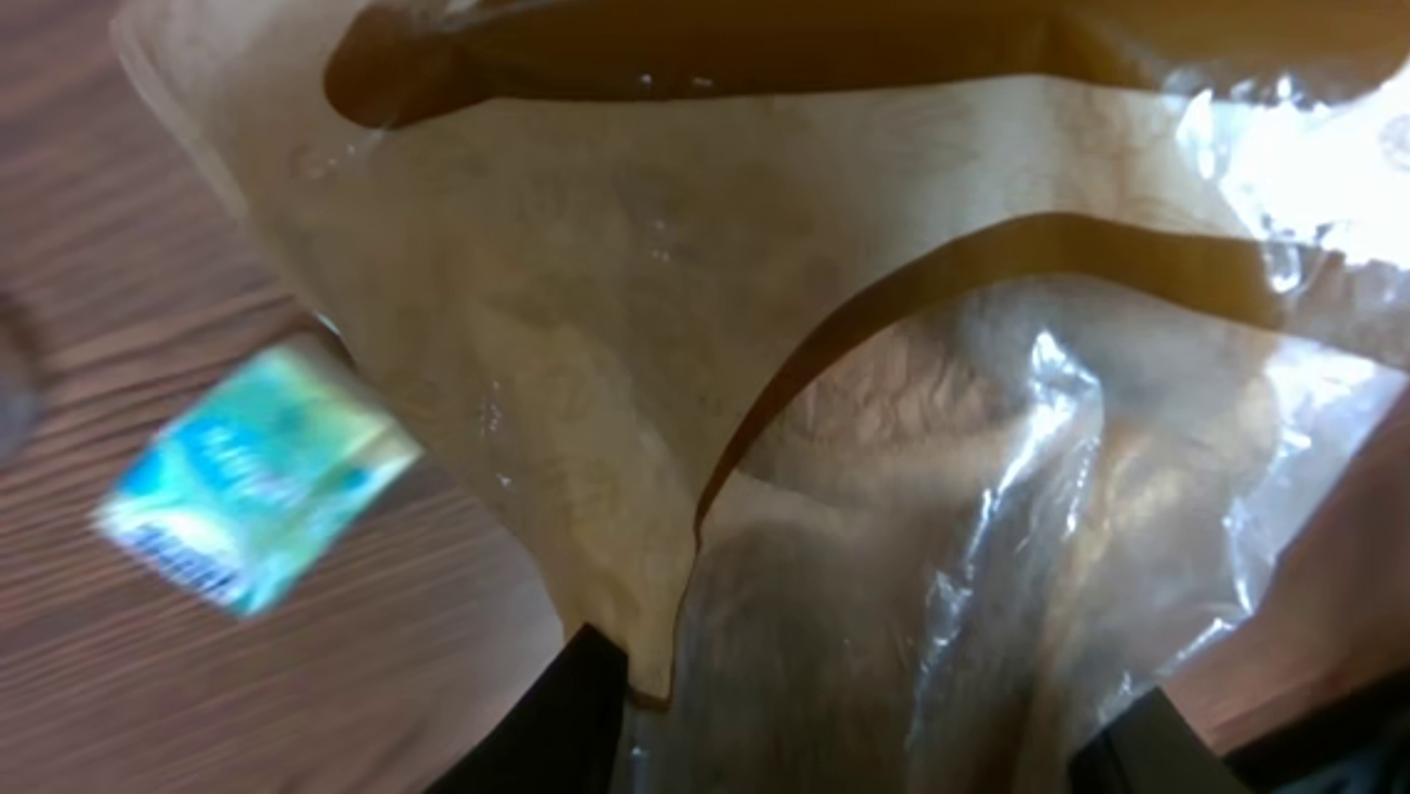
> 8.9 cm of clearance, enough for the small teal packet? (Y/N)
Y.
> How long is the small teal packet, as best you can tell, in centimeters?
Around 7.6 cm.
